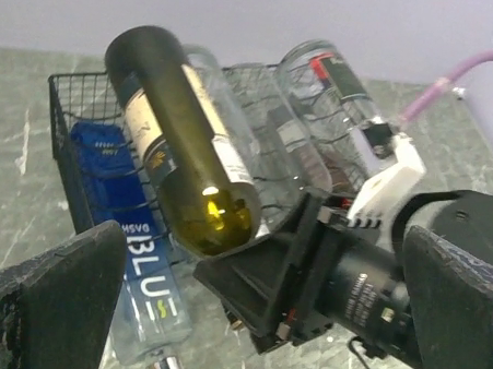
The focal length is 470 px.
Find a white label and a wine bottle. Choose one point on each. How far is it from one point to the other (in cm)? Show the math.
White label: pixel (234, 167), depth: about 36.3 cm
Wine bottle: pixel (196, 169), depth: about 35.2 cm
Offset across the image: about 2.7 cm
Depth offset = 36.3 - 35.2 = 1.1 cm
Total distance = sqrt(offset across the image^2 + depth offset^2) = sqrt(2.7^2 + 1.1^2) = 2.9 cm
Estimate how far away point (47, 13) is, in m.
0.659
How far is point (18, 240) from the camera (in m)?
0.522
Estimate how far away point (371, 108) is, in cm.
57.3
